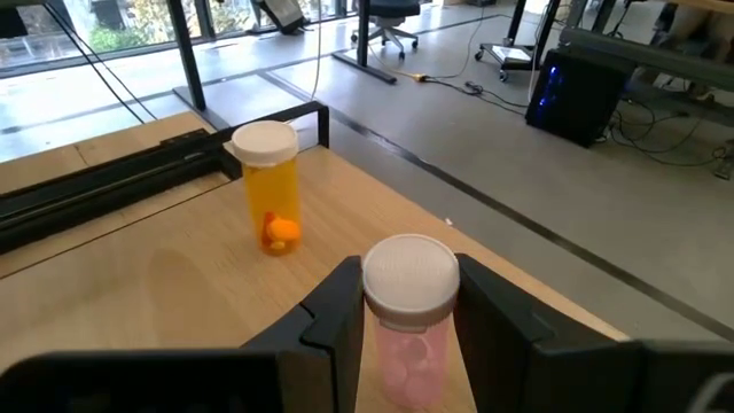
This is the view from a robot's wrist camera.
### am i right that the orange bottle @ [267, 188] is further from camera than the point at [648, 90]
Nope

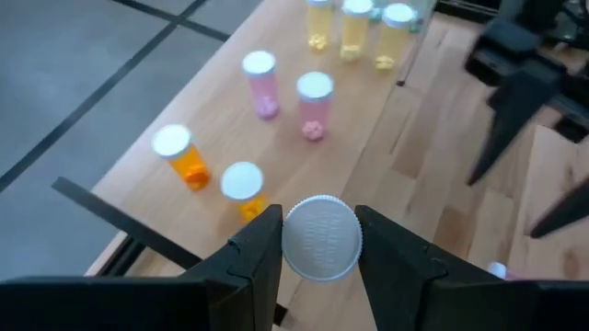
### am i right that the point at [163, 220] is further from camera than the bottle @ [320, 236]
Yep

